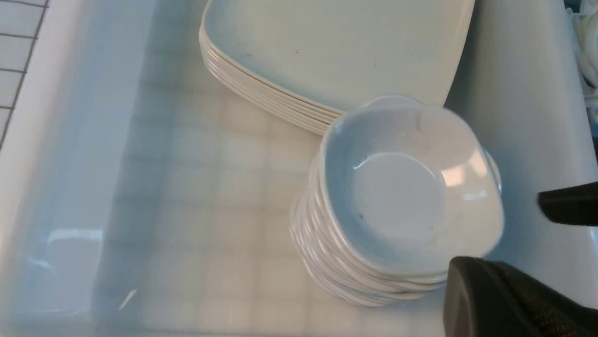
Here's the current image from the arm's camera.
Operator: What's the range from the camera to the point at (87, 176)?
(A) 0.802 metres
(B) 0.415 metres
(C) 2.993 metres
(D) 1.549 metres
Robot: B
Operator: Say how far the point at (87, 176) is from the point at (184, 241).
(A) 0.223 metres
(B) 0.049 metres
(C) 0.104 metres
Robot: C
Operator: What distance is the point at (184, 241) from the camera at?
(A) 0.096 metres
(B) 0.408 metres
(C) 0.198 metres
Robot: B
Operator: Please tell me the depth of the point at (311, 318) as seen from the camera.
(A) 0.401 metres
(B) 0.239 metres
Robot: A
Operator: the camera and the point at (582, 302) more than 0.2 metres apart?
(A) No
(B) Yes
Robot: B
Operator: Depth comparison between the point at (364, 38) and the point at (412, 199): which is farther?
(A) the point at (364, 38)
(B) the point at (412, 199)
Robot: A
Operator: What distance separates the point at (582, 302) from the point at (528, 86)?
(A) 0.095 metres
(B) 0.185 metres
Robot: B
